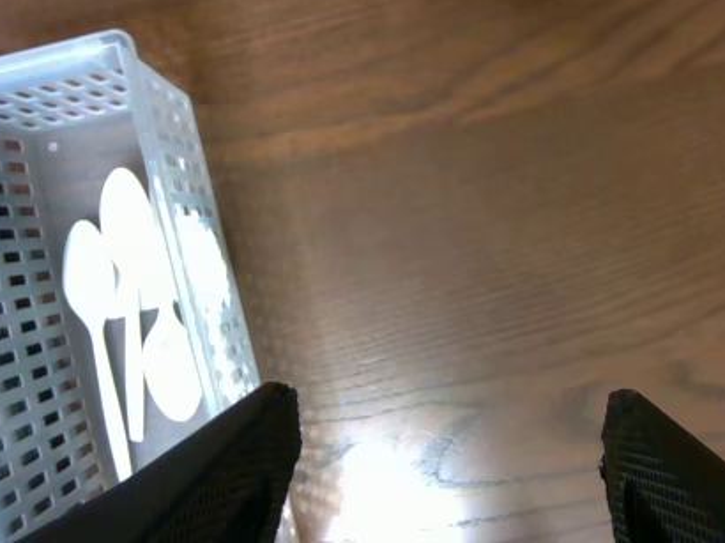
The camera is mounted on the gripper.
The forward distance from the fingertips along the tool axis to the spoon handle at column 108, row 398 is 20.2 centimetres.
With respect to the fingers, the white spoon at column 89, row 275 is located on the left.
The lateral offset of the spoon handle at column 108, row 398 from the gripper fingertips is 21.1 centimetres left.
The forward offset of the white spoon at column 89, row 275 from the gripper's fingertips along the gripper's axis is 23.1 centimetres.
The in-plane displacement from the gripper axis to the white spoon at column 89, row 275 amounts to 22.1 centimetres left and 10.3 centimetres down.
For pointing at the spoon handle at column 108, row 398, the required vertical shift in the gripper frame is down.
